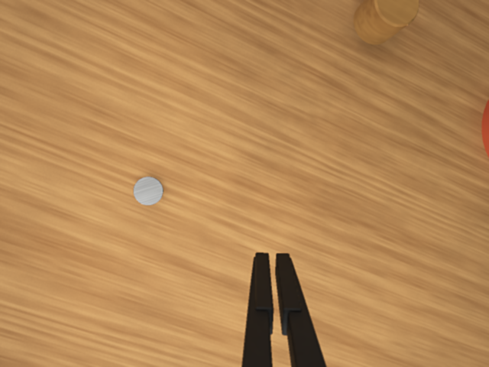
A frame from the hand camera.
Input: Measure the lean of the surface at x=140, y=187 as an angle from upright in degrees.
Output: approximately 90°
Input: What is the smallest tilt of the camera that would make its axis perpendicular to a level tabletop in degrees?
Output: approximately 10°
